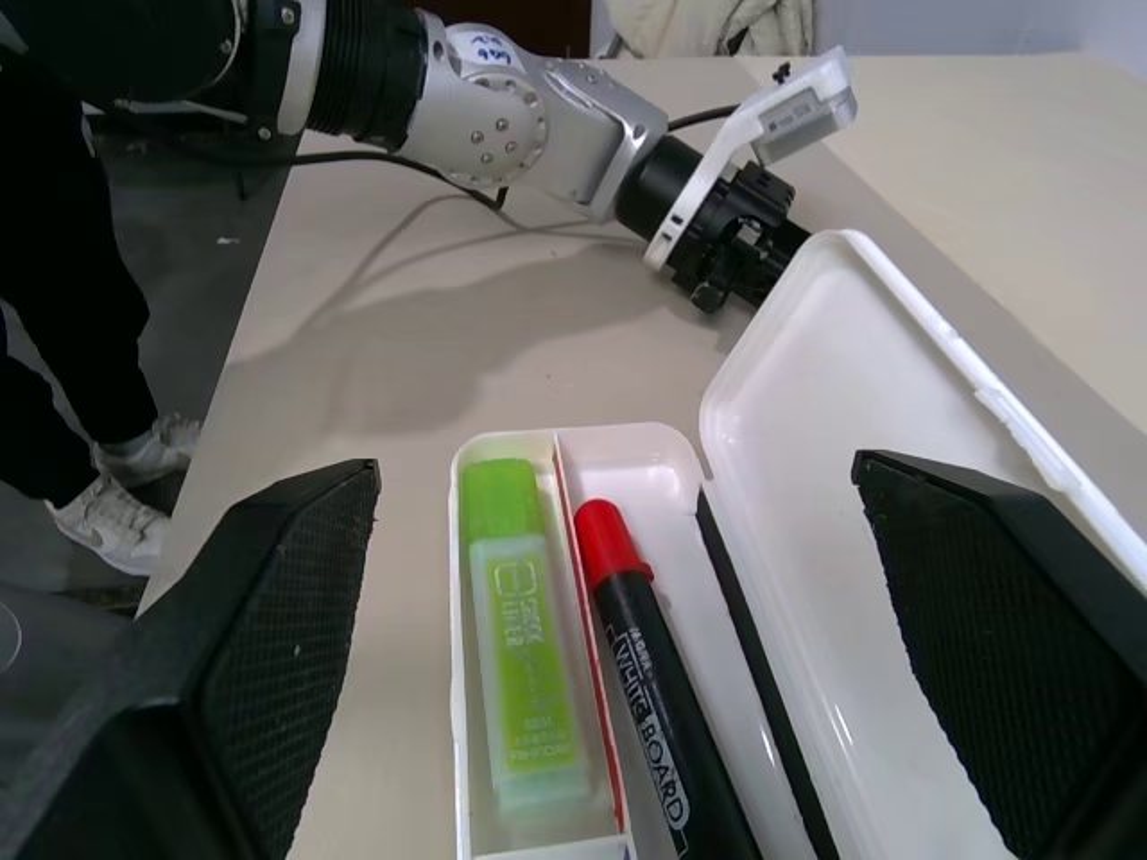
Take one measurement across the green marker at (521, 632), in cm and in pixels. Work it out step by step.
Real size ≈ 2.2 cm
Opposite edges: (478, 640), (556, 627)
Apparent size = √((556 − 478)² + (640 − 627)²) = 79 px
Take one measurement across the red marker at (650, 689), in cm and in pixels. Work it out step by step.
Real size ≈ 1.7 cm
Opposite edges: (627, 698), (688, 675)
Apparent size = √((688 − 627)² + (698 − 675)²) = 65 px
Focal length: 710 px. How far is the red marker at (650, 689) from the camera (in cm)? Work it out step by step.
Depth = focal length × real size ÷ apparent size = 710 × 1.7 ÷ 65 = 18.6 cm
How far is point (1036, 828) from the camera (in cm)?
6.5
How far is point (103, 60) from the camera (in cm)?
21.3
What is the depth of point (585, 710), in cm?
18.3
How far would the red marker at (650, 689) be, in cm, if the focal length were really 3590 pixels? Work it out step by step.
Depth = focal length × real size ÷ apparent size = 3590 × 1.7 ÷ 65 = 93.9 cm
